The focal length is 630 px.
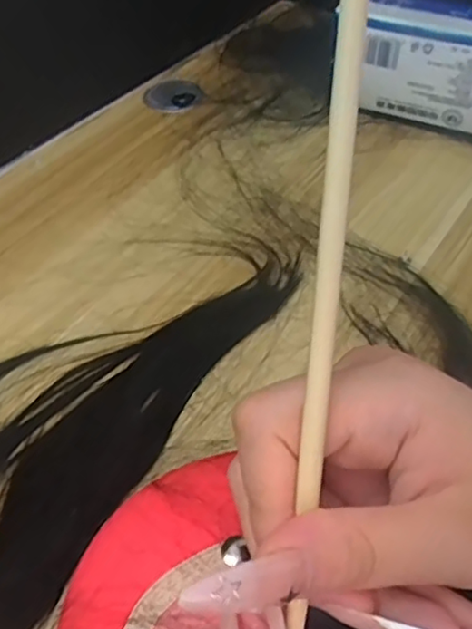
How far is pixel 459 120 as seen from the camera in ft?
1.820

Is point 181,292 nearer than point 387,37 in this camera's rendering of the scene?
Yes

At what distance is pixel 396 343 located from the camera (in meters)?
0.399

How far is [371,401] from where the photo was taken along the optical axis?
159mm

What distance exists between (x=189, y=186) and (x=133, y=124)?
107mm

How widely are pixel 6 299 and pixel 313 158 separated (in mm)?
277

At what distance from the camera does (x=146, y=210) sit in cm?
51.3

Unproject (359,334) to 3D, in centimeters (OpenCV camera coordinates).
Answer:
(8.0, 1.3, 41.1)

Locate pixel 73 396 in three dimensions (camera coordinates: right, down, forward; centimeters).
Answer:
(-9.8, 5.0, 38.1)

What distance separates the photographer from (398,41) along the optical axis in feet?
1.770

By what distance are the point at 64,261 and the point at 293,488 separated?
358mm

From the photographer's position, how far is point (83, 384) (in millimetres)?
386

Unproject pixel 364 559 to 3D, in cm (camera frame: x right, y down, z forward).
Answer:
(3.0, 5.7, 14.6)

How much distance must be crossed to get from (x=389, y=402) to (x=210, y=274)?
30.0 cm

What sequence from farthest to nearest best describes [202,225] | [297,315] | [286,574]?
1. [202,225]
2. [297,315]
3. [286,574]

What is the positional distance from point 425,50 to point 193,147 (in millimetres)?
208

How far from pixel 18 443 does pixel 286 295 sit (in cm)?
19.8

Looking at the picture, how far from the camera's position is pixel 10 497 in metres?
0.338

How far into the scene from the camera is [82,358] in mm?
404

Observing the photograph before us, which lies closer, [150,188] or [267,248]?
[267,248]

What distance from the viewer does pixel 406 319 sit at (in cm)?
41.0

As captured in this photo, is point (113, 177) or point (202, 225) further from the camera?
point (113, 177)

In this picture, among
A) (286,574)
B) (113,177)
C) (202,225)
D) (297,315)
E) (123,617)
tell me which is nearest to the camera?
(286,574)
